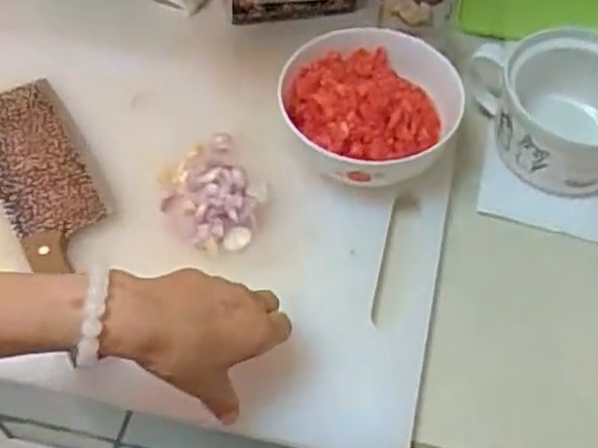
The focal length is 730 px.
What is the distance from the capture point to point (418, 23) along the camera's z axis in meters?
0.72

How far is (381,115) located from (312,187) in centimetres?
8.3

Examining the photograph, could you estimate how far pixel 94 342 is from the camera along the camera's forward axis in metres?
0.39

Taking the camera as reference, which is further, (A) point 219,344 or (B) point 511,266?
(B) point 511,266

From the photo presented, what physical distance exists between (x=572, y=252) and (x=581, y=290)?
0.04 metres

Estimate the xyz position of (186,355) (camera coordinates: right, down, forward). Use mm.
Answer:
(-62, 72, 416)

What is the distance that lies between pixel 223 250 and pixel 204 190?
0.05 metres

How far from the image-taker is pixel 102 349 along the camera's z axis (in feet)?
1.31

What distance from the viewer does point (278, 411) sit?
50.8 cm

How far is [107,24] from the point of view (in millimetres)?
771

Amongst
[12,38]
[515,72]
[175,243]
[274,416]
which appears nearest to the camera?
[274,416]

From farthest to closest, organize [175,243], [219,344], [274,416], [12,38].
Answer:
[12,38] → [175,243] → [274,416] → [219,344]

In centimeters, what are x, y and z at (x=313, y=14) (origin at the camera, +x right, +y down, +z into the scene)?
(1.5, -21.4, 74.1)

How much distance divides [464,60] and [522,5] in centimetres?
22.7

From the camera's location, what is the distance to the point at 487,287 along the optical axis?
0.60m

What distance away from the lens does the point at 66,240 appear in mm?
563

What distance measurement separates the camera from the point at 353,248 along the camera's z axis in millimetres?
587

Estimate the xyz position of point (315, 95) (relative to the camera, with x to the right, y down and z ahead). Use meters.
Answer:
(0.014, -0.105, 0.593)

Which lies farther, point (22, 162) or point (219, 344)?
point (22, 162)

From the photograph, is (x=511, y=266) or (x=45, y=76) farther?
(x=45, y=76)

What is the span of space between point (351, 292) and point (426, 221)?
0.10 meters

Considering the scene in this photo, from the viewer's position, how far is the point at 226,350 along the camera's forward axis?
43.0cm

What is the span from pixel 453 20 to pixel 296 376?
0.44 metres
